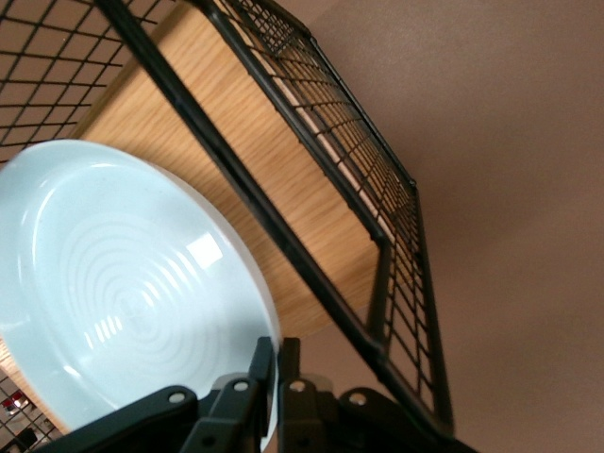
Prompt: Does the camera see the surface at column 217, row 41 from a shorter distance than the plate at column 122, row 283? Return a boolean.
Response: True

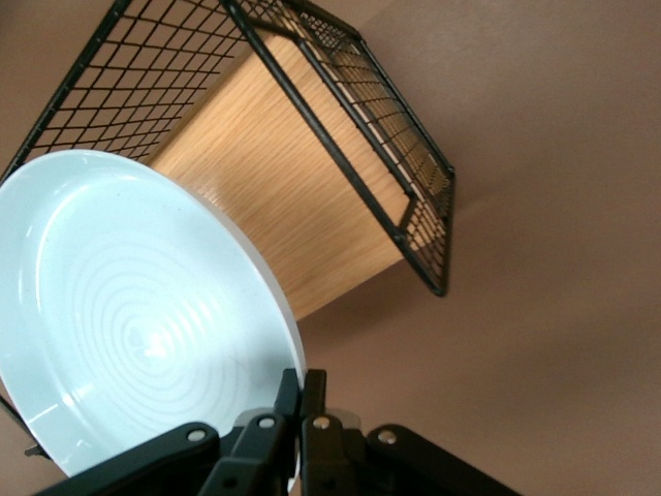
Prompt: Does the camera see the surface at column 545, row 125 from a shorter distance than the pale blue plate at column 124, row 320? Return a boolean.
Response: False

